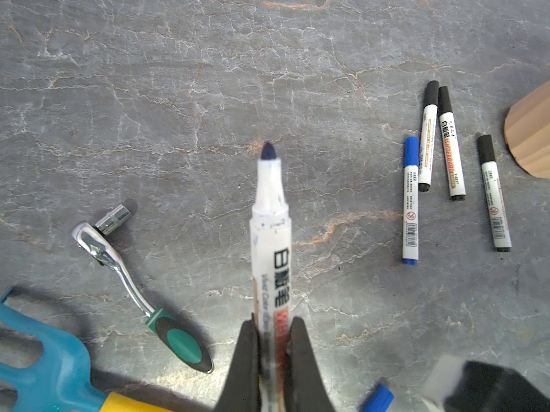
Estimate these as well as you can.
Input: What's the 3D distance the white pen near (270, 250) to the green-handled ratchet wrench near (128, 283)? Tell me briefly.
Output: Straight line: 166mm.
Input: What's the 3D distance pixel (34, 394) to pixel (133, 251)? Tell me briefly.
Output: Straight line: 103mm.
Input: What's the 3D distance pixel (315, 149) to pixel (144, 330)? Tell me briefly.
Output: Straight line: 228mm.
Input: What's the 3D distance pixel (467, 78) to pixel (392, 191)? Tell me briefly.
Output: Straight line: 206mm.
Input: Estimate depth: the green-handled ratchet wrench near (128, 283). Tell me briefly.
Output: Looks like 180mm.
